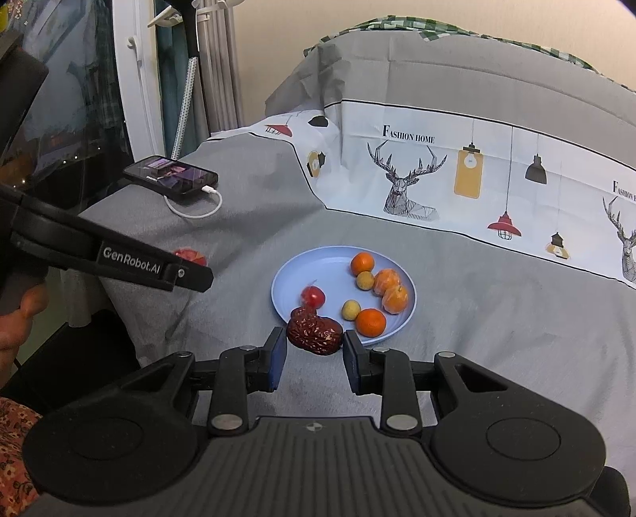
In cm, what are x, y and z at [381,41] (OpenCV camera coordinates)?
(16.7, -57.5, 58.4)

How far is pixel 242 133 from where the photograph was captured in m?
0.571

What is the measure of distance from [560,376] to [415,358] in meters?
0.210

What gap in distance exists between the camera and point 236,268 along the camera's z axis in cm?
45.5

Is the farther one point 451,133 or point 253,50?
point 253,50

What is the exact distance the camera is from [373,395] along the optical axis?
0.293 m

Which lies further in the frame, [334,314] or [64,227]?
[334,314]

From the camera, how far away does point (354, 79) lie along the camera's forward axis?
2.057ft

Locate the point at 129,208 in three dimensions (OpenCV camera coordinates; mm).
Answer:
(-245, -77, 330)

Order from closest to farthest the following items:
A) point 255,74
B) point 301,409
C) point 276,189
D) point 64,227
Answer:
point 64,227
point 301,409
point 276,189
point 255,74

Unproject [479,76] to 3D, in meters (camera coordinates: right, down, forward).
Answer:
(0.384, -0.449, 0.515)

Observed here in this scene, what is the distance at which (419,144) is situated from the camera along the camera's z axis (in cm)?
62.6

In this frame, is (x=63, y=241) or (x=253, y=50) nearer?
(x=63, y=241)

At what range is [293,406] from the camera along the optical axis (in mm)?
288

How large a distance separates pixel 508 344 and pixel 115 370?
0.491 meters

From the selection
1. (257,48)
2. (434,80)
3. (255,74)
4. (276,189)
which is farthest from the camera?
(255,74)

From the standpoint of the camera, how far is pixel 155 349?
30.9 cm

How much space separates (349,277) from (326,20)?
2.882 feet

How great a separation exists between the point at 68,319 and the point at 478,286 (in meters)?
0.591

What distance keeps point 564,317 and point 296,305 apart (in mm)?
430

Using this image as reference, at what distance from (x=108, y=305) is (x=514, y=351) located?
1.763 feet

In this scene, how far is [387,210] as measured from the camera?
2.043 ft

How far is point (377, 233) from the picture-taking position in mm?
558
